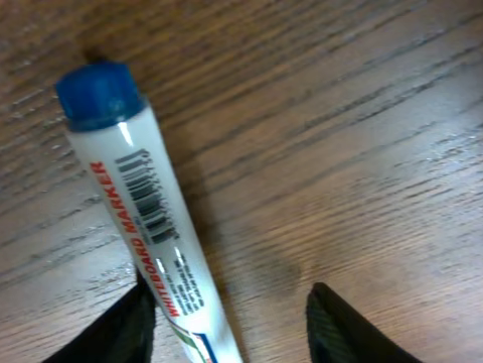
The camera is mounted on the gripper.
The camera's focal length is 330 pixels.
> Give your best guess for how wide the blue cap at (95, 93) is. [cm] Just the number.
1.3
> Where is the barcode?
The barcode is on the white tube-like object, next to the red lettering.
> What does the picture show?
A slim white tube-like object with a blue end, red lettering and a barcode lies on a brown wood-grain surface, with black gripper fingertips at the bottom edge.
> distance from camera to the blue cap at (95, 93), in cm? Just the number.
5.3
